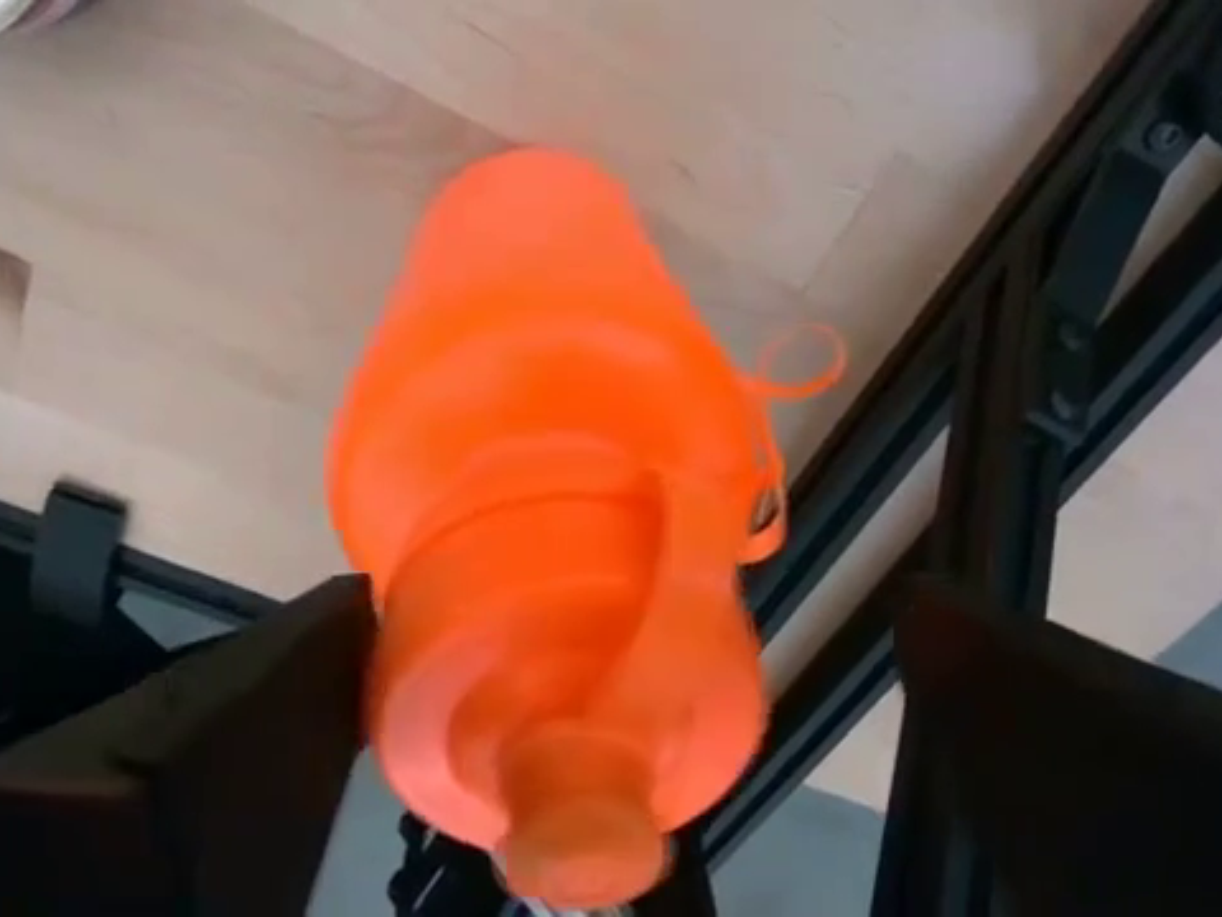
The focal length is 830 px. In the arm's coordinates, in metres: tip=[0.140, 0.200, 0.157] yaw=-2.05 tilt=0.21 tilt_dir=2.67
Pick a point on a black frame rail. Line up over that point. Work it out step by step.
Black frame rail: at (976, 487)
Spot straight below the gripper: (631, 602)
Offset right in the picture: about 0.095 m
Offset up in the picture: about -0.041 m, after correcting for the viewing angle (in raw pixels, the point is above the landing spot)
Picture right, in the arm's axes = (cos(yaw), sin(yaw)) = (cos(-2.05), sin(-2.05)) = (-0.461, -0.887)
Picture up, in the arm's axes = (-sin(yaw), cos(yaw)) = (0.887, -0.461)
Move = offset right * picture right + offset up * picture up = 0.095 * (-0.461, -0.887) + (-0.041) * (0.887, -0.461) = (-0.080, -0.065) m
Goal = tip + move = (0.140, 0.200) + (-0.080, -0.065) = (0.060, 0.135) m
Distance to move = sqrt((-0.080)^2 + (-0.065)^2) = 0.103 m
Already lined up (within 0.02 m)? 0.103 >= 0.02, so no
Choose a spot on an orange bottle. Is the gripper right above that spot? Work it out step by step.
Orange bottle: at (548, 485)
Spot straight below the gripper: (631, 602)
Offset right in the picture: about -0.011 m
Offset up in the picture: about 0.016 m
Picture right, in the arm's axes = (cos(yaw), sin(yaw)) = (cos(-2.05), sin(-2.05)) = (-0.461, -0.887)
Picture up, in the arm's axes = (-sin(yaw), cos(yaw)) = (0.887, -0.461)
Move = offset right * picture right + offset up * picture up = -0.011 * (-0.461, -0.887) + 0.016 * (0.887, -0.461) = (0.019, 0.002) m
Goal = tip + move = (0.140, 0.200) + (0.019, 0.002) = (0.159, 0.202) m
Distance to move = sqrt(0.019^2 + 0.002^2) = 0.019 m
Lined up (within 0.02 m)? 0.019 < 0.02, so yes
